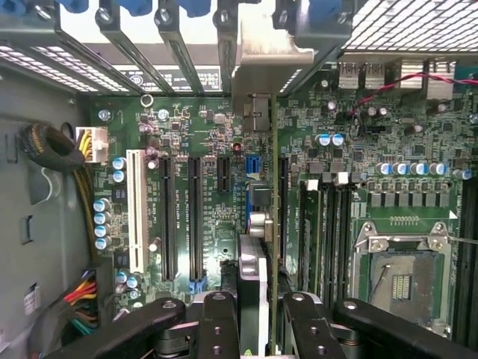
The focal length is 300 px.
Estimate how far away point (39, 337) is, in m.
0.154
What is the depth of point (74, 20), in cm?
10.0
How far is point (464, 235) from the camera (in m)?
0.218
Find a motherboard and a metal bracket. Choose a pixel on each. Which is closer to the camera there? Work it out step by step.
Motherboard: pixel (370, 179), depth ≈ 21.7 cm
Metal bracket: pixel (166, 16), depth ≈ 9.9 cm
Depths: 9.9 < 21.7
Answer: metal bracket
